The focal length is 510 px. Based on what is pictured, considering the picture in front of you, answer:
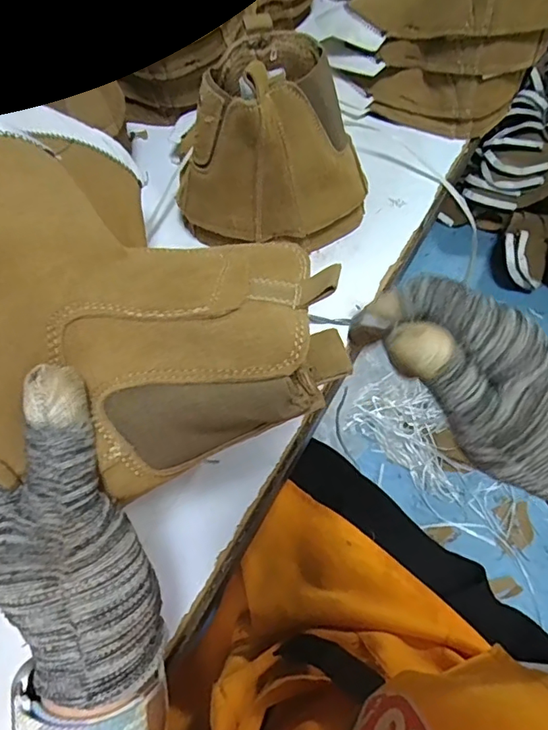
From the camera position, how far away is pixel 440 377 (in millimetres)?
231

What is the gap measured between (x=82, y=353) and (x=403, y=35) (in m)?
0.533

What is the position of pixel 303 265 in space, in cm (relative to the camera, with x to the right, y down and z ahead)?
(1.5, -4.8, 24.7)

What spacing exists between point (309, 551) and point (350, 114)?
19.44 inches

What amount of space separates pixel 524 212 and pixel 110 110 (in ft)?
4.426

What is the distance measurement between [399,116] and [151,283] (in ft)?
1.613

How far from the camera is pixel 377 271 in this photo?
47.5 centimetres

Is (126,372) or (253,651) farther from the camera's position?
(253,651)

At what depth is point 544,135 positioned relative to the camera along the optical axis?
1434mm

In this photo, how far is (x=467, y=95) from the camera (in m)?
0.539

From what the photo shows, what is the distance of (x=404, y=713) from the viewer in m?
0.272

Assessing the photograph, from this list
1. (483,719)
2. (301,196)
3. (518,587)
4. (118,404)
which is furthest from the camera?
(518,587)

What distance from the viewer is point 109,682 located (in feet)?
0.654

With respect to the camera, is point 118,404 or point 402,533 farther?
point 402,533

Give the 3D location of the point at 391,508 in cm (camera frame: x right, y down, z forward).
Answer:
(14.1, 17.2, 60.9)

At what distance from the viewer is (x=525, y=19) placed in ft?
1.605

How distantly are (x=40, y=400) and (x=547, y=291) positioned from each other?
156.2cm

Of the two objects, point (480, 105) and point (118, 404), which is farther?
point (480, 105)

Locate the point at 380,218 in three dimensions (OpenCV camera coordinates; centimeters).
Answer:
(10.7, -14.7, 51.0)

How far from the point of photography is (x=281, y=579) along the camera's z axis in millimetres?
545

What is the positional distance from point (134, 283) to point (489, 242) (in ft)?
5.047

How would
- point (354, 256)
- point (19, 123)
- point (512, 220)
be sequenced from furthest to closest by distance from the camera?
point (512, 220) → point (354, 256) → point (19, 123)

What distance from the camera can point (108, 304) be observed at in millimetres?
202
